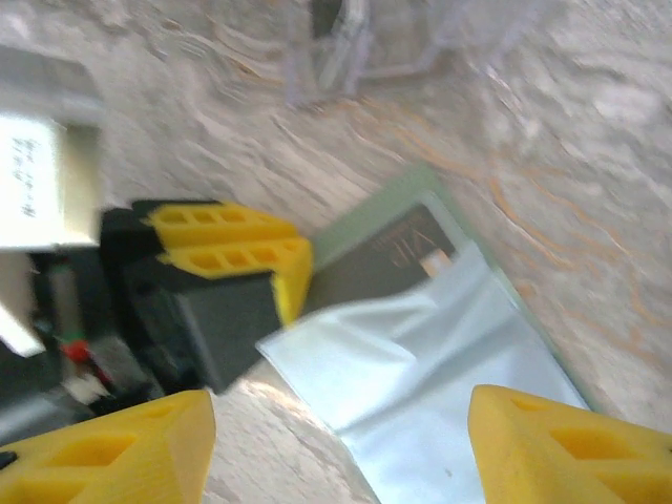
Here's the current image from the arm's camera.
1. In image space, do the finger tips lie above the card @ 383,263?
No.
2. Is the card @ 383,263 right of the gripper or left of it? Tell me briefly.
I'm going with right.
